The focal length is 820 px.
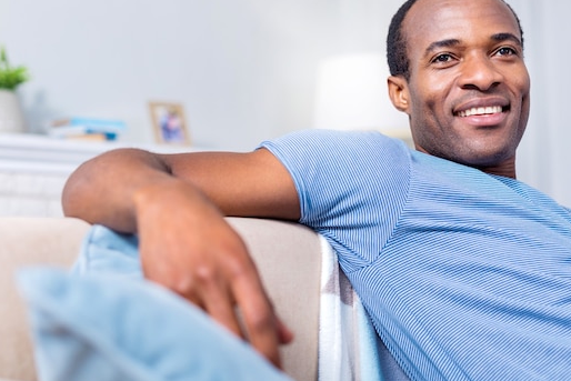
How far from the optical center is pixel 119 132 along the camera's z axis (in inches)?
122

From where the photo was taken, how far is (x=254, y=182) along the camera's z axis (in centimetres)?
105

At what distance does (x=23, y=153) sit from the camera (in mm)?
2824

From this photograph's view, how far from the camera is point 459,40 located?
146 cm

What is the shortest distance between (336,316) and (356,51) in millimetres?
3035

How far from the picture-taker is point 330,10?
4.04 meters

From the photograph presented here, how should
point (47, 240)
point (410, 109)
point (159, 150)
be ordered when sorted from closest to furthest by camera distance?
1. point (47, 240)
2. point (410, 109)
3. point (159, 150)

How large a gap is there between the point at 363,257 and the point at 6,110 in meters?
2.13

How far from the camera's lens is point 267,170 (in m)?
1.07

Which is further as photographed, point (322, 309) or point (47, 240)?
point (322, 309)

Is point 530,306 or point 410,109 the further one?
point 410,109

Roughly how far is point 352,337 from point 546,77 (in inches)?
108

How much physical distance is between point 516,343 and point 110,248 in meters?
0.56

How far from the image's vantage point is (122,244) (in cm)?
82

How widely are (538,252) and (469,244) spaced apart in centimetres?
10

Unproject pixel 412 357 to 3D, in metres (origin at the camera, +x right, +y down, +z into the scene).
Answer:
(0.17, 0.23, 1.11)

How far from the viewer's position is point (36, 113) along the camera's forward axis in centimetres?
315

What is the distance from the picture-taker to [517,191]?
50.4 inches

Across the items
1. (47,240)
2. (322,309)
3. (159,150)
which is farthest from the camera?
(159,150)

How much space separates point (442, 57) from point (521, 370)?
641 millimetres

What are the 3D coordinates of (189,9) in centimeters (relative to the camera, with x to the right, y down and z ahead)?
(-41, -78, 352)

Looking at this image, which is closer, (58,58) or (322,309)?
(322,309)

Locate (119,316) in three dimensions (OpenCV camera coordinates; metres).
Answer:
(-0.10, 0.08, 0.51)
